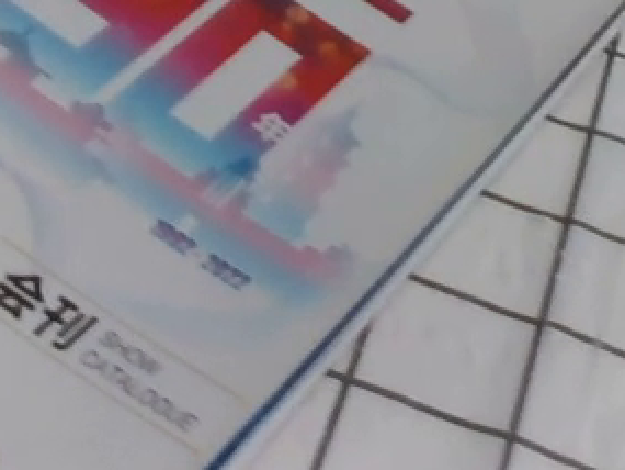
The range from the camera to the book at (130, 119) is 413 millimetres.
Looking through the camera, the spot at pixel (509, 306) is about 398 millimetres away.
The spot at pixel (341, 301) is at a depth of 387 millimetres.
